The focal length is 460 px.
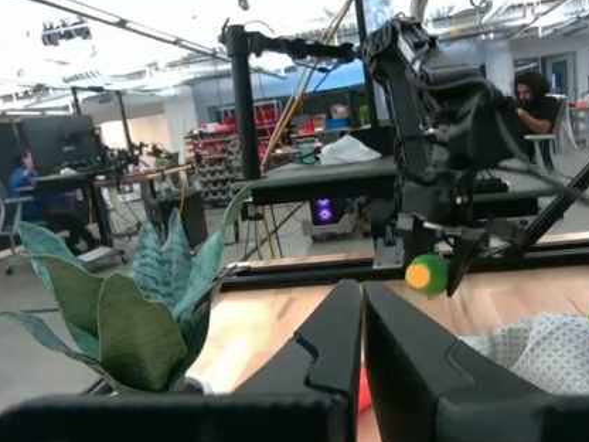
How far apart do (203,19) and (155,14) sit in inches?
17.68

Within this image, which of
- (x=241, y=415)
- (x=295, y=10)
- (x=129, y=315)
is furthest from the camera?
(x=295, y=10)

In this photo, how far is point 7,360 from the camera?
2.348m

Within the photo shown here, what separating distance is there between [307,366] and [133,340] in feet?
1.039

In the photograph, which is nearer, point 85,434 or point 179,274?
point 85,434

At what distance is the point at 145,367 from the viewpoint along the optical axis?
14.64 inches

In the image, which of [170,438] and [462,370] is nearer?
[170,438]

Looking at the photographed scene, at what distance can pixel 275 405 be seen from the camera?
0.035 m

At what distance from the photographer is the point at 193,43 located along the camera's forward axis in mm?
4596

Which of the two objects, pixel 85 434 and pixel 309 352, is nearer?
pixel 85 434

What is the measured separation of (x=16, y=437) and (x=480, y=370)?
5.4 centimetres

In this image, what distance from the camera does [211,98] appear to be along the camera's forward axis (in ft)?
15.954

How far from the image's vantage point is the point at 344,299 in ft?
0.302

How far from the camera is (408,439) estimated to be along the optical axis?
0.067m

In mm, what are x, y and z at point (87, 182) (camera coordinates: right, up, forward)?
(-1894, 357, 4288)

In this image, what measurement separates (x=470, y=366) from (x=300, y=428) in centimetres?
3.8

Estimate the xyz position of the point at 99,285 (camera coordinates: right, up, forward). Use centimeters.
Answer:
(-13.2, -4.4, 31.8)

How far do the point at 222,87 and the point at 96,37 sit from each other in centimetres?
131.4

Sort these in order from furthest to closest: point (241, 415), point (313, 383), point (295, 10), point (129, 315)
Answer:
point (295, 10), point (129, 315), point (313, 383), point (241, 415)

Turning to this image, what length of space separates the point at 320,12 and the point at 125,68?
2077 millimetres

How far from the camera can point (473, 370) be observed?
6.3 cm

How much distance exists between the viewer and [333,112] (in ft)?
13.834

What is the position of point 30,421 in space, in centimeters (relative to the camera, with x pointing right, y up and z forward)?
(-2.0, -1.6, 3.6)
